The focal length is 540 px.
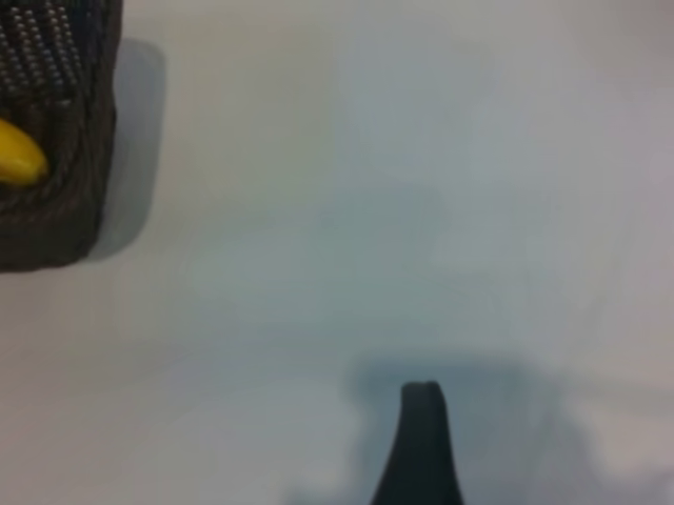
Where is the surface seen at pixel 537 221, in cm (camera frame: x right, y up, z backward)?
(15.5, 1.5, -42.6)

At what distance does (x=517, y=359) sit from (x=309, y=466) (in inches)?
5.94

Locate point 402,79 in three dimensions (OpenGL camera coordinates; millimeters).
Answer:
(60, 157, -525)

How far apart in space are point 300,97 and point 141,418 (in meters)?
0.314

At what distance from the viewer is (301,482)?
0.310 m

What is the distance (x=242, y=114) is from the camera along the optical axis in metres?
0.496

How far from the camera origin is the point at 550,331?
369mm

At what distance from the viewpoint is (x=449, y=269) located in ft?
1.317

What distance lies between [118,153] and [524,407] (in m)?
0.377

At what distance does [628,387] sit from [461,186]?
0.191 meters

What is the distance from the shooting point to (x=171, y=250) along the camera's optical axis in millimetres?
411

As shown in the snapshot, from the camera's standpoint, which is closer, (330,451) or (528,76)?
(330,451)

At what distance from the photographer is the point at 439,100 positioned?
50.8 centimetres

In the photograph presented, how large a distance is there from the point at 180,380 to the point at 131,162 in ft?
0.670

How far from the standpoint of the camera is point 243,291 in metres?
0.390

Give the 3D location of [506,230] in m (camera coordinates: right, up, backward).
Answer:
(0.129, 0.008, -0.422)

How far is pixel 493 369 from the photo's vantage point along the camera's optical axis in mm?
353

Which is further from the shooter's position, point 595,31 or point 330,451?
point 595,31

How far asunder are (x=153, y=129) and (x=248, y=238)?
150 mm

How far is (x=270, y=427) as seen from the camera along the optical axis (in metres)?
0.330
